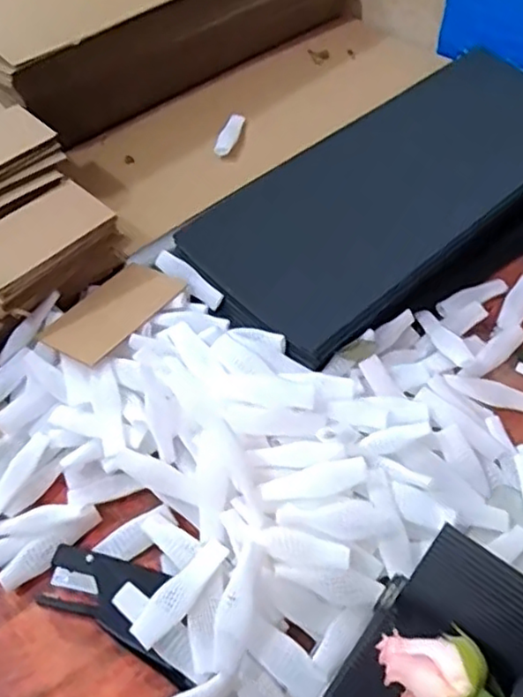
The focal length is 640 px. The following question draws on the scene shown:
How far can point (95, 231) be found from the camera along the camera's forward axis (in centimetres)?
65.4

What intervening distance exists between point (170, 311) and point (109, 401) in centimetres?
11.0

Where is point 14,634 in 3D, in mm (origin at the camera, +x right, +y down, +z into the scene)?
(-198, 229, 533)

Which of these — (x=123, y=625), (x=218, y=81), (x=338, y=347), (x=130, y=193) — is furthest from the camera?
(x=218, y=81)

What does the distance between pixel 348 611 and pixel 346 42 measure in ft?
2.88

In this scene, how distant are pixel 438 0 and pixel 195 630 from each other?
905 mm

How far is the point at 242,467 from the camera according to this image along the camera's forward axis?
1.789ft

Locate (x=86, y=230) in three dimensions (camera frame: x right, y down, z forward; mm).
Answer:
(-178, -120, 650)

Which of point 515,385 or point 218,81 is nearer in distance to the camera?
point 515,385

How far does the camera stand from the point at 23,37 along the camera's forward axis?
3.040ft

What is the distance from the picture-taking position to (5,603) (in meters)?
0.55

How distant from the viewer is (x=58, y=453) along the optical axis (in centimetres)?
60.5

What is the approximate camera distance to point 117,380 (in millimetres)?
601

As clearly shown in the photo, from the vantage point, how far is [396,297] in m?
0.64

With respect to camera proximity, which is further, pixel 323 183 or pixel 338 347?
pixel 323 183

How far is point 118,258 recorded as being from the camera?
0.71m

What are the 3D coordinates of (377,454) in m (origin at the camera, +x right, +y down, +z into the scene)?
(0.100, 0.091, 0.559)

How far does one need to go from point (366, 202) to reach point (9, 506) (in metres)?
0.55

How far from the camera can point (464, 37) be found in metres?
0.93

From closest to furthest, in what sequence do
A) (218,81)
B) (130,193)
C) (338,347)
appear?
(338,347) < (130,193) < (218,81)

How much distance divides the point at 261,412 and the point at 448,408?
17.6 cm

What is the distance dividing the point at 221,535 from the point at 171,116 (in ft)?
1.94

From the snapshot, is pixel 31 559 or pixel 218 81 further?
pixel 218 81
